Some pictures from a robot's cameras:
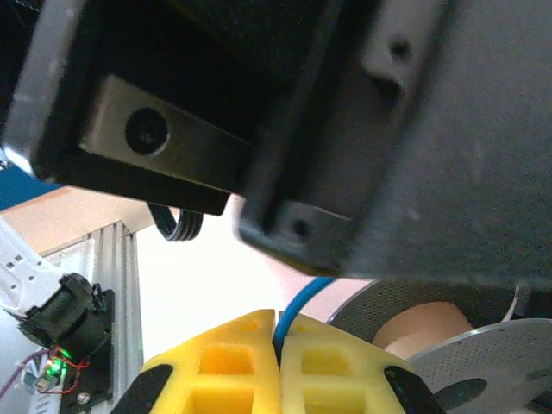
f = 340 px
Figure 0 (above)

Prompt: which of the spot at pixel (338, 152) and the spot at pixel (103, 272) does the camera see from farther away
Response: spot at pixel (103, 272)

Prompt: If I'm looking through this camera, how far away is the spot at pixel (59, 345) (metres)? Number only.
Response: 0.458

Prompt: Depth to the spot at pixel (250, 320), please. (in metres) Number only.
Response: 0.083

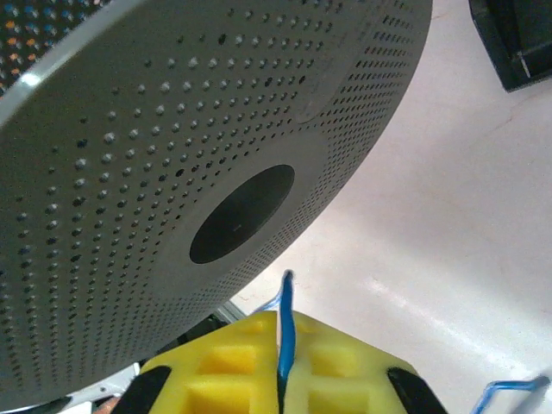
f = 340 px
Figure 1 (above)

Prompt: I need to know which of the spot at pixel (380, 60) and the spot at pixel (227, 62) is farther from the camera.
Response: spot at pixel (380, 60)

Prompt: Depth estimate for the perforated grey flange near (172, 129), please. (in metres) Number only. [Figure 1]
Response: 0.068

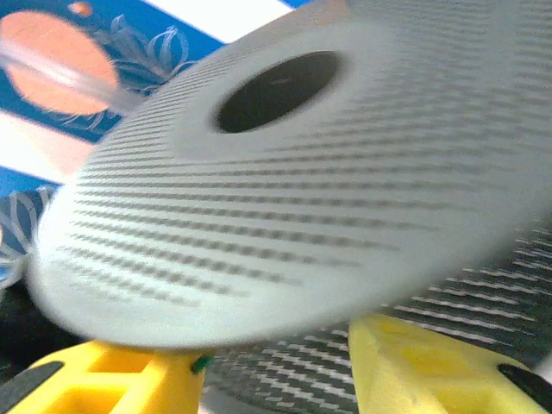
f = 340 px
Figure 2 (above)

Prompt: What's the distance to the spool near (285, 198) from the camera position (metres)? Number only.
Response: 0.071

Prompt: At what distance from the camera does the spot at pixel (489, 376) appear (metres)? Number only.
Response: 0.060

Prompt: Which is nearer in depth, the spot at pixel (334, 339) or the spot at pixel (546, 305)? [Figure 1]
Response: spot at pixel (334, 339)

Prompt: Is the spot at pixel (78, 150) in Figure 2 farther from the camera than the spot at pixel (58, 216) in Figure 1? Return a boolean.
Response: true

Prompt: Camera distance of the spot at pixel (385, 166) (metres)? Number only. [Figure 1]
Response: 0.340

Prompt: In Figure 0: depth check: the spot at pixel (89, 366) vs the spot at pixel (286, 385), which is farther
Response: spot at pixel (89, 366)

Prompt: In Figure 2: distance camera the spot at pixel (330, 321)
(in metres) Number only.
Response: 0.050

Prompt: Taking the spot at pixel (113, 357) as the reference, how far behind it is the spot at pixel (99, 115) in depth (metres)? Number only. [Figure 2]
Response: 0.695

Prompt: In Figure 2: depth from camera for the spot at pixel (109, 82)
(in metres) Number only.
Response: 0.765

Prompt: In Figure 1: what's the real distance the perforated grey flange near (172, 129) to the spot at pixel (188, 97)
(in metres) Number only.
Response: 0.007

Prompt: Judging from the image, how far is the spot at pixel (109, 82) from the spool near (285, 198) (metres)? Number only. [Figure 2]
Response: 0.839

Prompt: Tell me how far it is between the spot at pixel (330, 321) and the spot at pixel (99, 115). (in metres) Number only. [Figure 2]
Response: 0.855

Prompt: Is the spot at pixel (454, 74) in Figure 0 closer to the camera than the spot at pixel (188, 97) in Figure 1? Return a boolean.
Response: true

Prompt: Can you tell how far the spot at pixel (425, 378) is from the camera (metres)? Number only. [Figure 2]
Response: 0.061

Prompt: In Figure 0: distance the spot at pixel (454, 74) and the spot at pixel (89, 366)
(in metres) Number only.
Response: 0.584

